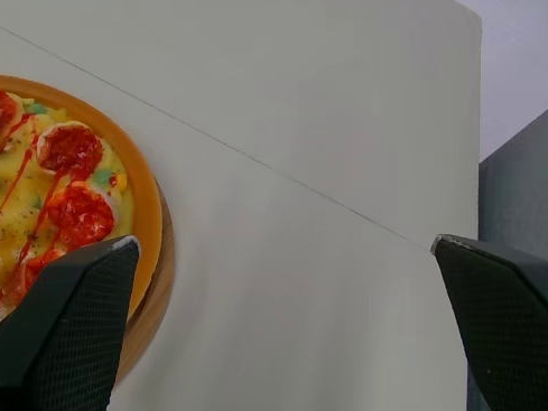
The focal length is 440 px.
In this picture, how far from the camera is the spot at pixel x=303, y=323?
The scene depth at the spot at pixel x=303, y=323 is 25.4 centimetres.
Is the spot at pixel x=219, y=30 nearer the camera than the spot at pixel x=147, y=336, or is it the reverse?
Of the spot at pixel x=147, y=336 and the spot at pixel x=219, y=30, the one nearer the lens is the spot at pixel x=147, y=336.
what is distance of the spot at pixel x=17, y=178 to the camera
The distance from the camera to the spot at pixel x=17, y=178 is 20.6 centimetres.
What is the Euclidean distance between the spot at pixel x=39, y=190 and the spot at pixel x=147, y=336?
The distance from the spot at pixel x=39, y=190 to the spot at pixel x=147, y=336 is 8.8 centimetres.
